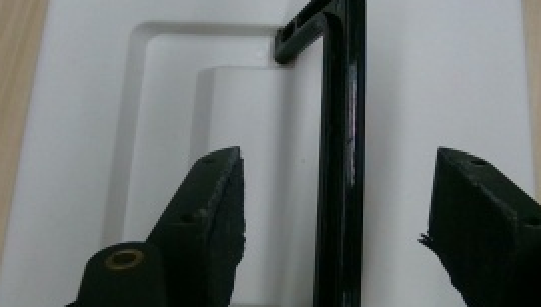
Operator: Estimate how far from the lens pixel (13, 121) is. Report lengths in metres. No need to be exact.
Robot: 0.32 m
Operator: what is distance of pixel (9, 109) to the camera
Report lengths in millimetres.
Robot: 318 mm
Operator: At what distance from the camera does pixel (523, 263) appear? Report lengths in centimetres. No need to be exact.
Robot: 7 cm
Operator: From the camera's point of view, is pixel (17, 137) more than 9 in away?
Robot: yes
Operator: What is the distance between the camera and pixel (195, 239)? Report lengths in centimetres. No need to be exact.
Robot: 7 cm
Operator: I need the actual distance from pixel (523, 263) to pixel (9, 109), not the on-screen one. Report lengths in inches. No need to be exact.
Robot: 13 in
